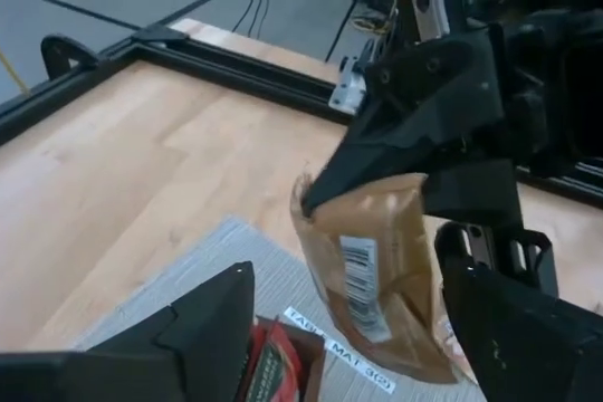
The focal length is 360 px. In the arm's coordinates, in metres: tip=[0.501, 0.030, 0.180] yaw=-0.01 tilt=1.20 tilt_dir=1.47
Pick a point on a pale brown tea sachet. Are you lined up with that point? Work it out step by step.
Pale brown tea sachet: pixel (371, 278)
Going straight down, the gripper lands at: (343, 273)
Error right in the image: about 0.009 m
Error up in the image: about 0.000 m
Image right, in the arm's axes = (cos(yaw), sin(yaw)) = (cos(-0.01), sin(-0.01)) = (1.000, -0.010)
Image up, in the arm's axes = (-sin(yaw), cos(yaw)) = (0.010, 1.000)
Move = error right * image right + error up * image up = 0.009 * (1.000, -0.010) + 0.000 * (0.010, 1.000) = (0.009, 0.000) m
Target = tip + move = (0.501, 0.030) + (0.009, 0.000) = (0.510, 0.030) m
Distance to move = sqrt(0.009^2 + 0.000^2) = 0.009 m
Lined up (within 0.02 m)? 0.009 < 0.02, so yes
